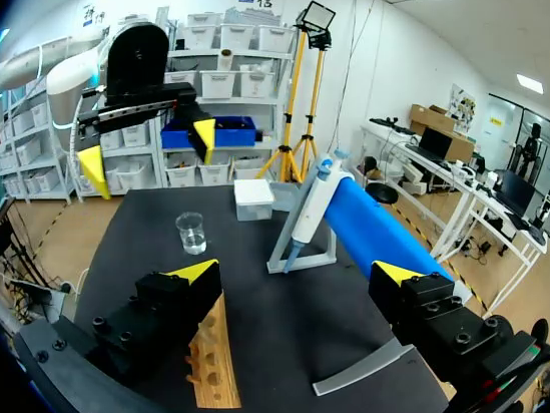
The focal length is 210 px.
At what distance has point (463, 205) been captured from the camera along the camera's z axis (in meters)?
1.13

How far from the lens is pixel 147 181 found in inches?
73.23

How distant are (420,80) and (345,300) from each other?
11.382ft

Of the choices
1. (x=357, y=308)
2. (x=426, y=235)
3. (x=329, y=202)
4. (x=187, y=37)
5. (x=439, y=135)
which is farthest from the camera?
(x=426, y=235)

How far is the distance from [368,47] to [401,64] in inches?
24.94

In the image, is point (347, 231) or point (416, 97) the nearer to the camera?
point (347, 231)

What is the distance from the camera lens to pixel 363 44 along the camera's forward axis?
6.148 ft

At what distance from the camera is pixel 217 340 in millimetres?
245

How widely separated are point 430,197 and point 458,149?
2.788 feet

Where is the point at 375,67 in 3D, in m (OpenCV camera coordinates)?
(1.263, -1.789, 2.076)

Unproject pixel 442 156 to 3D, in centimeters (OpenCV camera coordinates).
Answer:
(152.4, -43.0, 145.3)

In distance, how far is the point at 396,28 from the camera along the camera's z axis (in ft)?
5.69

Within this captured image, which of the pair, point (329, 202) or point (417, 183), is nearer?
point (329, 202)

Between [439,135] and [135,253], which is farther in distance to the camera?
[439,135]

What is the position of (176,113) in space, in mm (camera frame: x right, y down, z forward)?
(-105, -93, 189)

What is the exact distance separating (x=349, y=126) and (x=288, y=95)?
123.8 centimetres

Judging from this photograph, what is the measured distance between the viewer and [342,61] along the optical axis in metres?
1.98

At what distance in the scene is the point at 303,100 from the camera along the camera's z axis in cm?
216.4

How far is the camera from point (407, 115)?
2.56m

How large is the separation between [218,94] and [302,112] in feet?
3.59

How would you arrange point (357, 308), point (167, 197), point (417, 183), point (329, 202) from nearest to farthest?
point (329, 202), point (357, 308), point (167, 197), point (417, 183)

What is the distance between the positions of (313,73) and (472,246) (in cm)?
271.1

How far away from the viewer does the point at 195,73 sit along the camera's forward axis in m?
1.41
